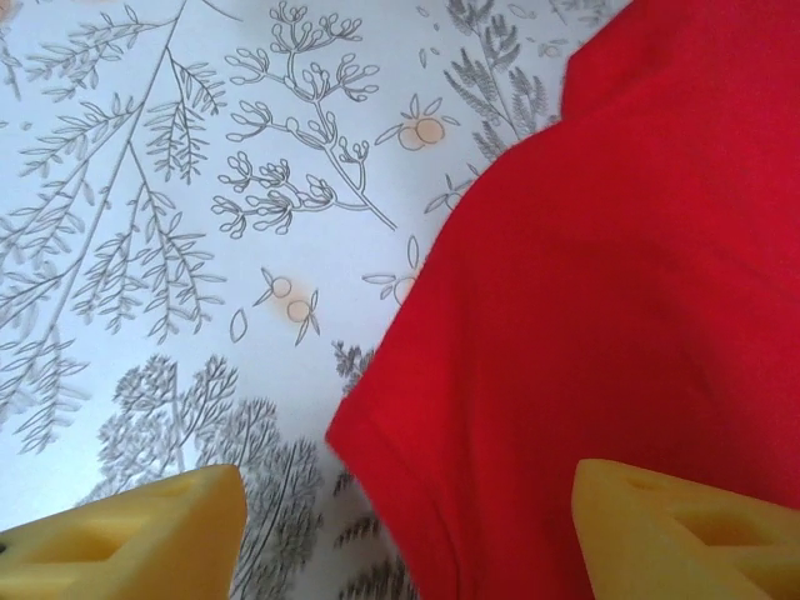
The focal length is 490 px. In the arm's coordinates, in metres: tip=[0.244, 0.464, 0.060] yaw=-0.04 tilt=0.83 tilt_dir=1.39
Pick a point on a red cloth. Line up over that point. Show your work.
Red cloth: pixel (601, 309)
Where the gripper would land: (389, 487)
Gap right in the picture ≈ 0.066 m
Gap up in the picture ≈ 0.051 m
Picture right, in the arm's axes = (cos(yaw), sin(yaw)) = (cos(-0.04), sin(-0.04)) = (0.999, -0.040)
Picture up, in the arm's axes = (-sin(yaw), cos(yaw)) = (0.040, 0.999)
Move = gap right × picture right + gap up × picture up = 0.066 × (0.999, -0.040) + 0.051 × (0.040, 0.999) = (0.068, 0.048) m
New position = tip + move = (0.244, 0.464) + (0.068, 0.048) = (0.312, 0.512) m
Length of the move = √(0.068² + 0.048²) = 0.083 m
Already lined up (within 0.02 m)? 0.083 ≥ 0.02, so no
